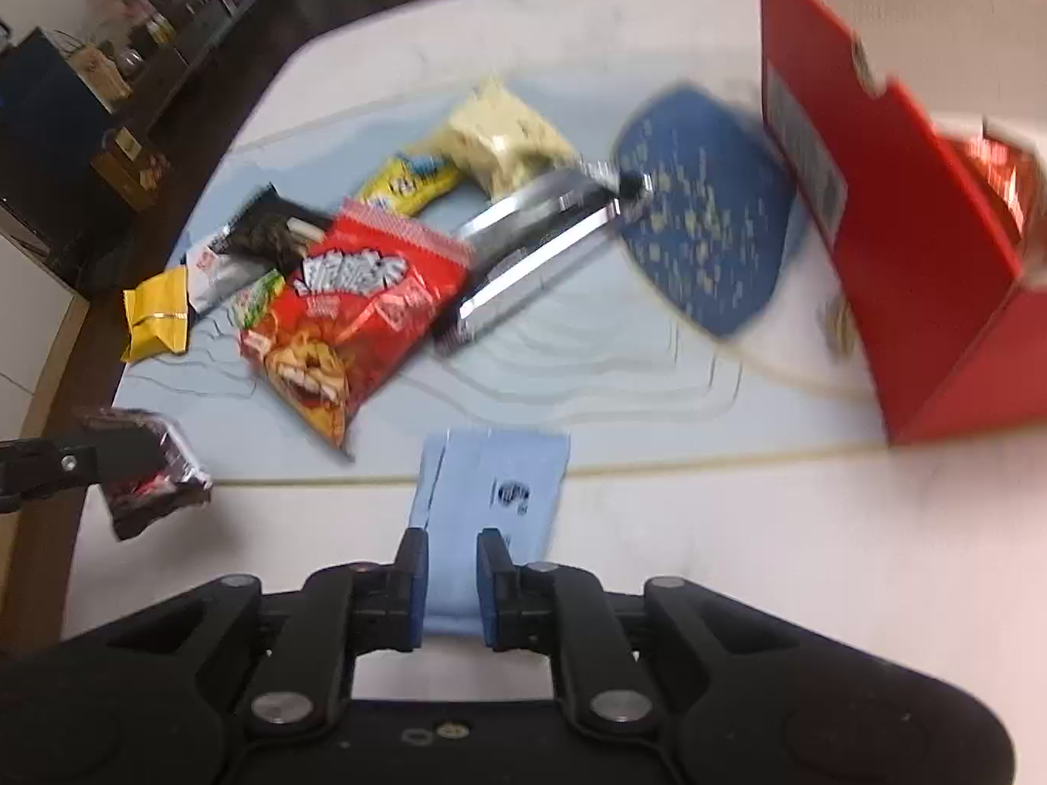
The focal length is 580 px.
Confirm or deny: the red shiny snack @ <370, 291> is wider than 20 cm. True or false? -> false
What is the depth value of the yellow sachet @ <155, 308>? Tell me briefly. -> The camera is 32.3 cm from the yellow sachet @ <155, 308>.
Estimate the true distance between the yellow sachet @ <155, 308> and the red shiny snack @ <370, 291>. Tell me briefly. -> Straight line: 17.1 cm.
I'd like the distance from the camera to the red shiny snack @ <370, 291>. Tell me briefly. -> Around 24.4 cm.
